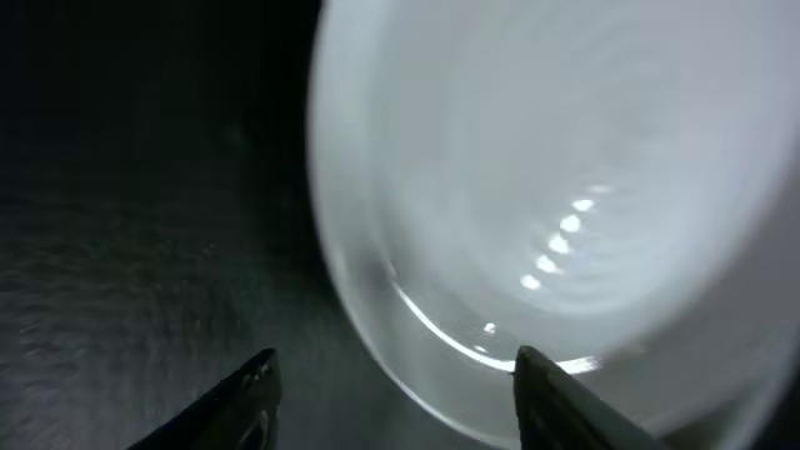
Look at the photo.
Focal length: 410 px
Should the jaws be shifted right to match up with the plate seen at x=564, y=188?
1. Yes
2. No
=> 1. Yes
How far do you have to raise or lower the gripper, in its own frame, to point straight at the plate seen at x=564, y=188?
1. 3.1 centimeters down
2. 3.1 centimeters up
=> 2. 3.1 centimeters up
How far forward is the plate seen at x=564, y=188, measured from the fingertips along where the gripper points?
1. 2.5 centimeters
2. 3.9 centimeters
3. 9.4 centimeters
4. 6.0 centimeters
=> 2. 3.9 centimeters
